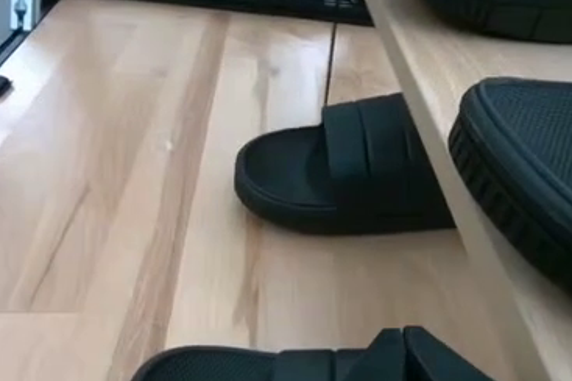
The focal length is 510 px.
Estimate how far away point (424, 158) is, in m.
0.32
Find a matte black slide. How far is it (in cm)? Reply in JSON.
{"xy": [337, 178], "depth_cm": 31.2}
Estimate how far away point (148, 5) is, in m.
0.56
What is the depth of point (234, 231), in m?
0.33
